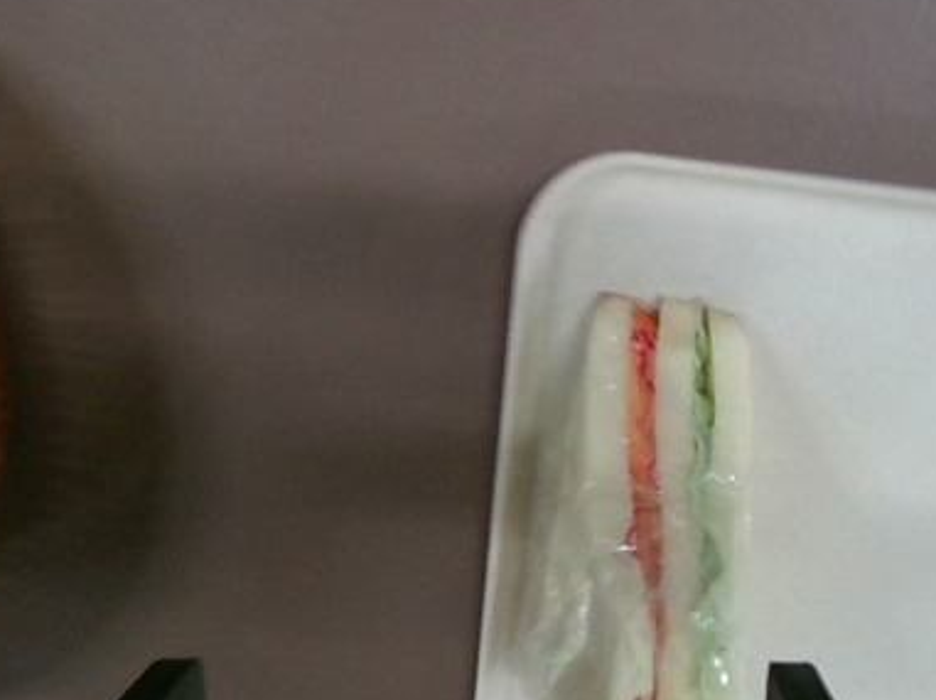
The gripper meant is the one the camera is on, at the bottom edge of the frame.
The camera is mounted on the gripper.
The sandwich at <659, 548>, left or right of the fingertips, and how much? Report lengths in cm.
right 4.1 centimetres
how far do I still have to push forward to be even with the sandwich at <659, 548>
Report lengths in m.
0.113 metres
